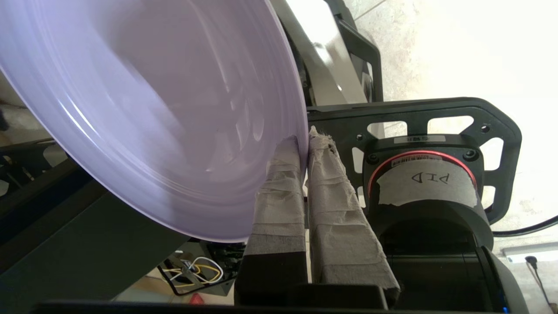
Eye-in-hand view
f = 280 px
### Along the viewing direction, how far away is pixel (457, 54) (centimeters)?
Around 66.1 cm.

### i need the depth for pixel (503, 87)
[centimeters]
68.3 cm or so.

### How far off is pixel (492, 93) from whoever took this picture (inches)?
Approximately 27.5 in.

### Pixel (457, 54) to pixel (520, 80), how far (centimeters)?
Roughly 16.8 cm in a straight line.

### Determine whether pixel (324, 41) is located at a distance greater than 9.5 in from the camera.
yes

